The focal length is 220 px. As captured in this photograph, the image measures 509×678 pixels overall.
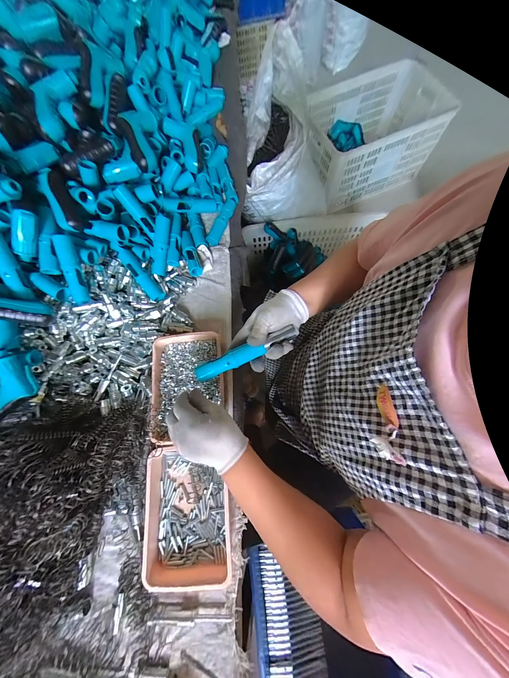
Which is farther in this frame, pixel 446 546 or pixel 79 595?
pixel 79 595

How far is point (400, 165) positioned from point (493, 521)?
1.511m

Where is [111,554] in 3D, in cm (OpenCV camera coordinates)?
(-25.2, 37.8, 39.3)

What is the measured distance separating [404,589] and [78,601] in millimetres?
493

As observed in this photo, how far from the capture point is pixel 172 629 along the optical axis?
35.6 cm

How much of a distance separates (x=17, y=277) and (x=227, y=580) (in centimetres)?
60.6

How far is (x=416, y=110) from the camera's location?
1024 millimetres

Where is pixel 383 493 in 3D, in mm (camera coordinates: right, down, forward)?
(131, 158, 228)

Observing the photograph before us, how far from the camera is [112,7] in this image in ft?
1.858

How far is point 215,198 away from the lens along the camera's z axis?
560 millimetres

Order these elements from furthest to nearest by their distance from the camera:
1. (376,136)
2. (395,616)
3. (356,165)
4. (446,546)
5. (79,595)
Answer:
(376,136), (356,165), (79,595), (395,616), (446,546)

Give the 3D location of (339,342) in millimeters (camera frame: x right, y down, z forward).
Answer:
(118, 5, 309)

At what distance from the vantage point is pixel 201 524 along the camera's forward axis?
38.8 cm

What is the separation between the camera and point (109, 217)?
17.35 inches

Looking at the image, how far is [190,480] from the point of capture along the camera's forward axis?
15.63 inches

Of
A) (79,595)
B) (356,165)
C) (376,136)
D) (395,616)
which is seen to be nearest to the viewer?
(395,616)

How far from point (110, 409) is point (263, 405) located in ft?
2.178

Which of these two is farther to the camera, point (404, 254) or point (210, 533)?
point (210, 533)

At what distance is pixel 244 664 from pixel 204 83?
4.004 ft

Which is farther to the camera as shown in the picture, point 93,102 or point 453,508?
point 93,102

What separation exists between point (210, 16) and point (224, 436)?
1.138 metres

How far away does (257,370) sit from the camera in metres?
0.365

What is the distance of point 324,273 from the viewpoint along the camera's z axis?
1.309ft
